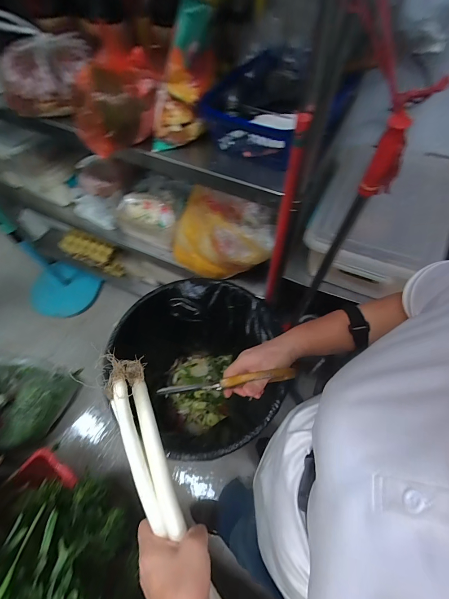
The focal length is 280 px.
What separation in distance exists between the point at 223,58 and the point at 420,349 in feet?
2.502

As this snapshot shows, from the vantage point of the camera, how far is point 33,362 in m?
1.490

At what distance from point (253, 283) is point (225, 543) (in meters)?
1.019

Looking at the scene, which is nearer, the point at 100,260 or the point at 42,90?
the point at 42,90

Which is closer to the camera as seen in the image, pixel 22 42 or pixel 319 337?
pixel 319 337

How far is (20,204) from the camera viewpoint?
1.457 metres

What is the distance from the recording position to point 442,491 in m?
0.156

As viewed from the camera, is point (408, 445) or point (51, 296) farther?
point (51, 296)

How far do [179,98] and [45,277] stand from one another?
1.575 meters

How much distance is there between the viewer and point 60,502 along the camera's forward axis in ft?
2.477

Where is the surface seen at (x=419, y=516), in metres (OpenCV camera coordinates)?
(0.110, 0.122, 0.157)

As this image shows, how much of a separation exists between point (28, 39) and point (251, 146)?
2.142 feet

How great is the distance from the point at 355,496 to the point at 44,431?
1666 mm

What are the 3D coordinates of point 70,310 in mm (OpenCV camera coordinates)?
(-969, 69, 1746)

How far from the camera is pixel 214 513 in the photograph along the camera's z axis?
1.143 metres

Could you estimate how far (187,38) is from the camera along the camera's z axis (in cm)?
54.3

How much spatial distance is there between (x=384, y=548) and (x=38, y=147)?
153.8cm

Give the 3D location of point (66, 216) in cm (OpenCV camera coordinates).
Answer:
(-74.5, -39.3, 131.3)

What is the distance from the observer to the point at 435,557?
0.148 meters

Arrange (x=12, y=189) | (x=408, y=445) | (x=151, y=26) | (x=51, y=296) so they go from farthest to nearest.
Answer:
(x=51, y=296), (x=12, y=189), (x=151, y=26), (x=408, y=445)

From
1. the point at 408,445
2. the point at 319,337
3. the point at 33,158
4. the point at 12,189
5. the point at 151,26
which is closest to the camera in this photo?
the point at 408,445

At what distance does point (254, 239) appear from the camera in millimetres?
803

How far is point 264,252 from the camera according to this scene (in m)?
0.762
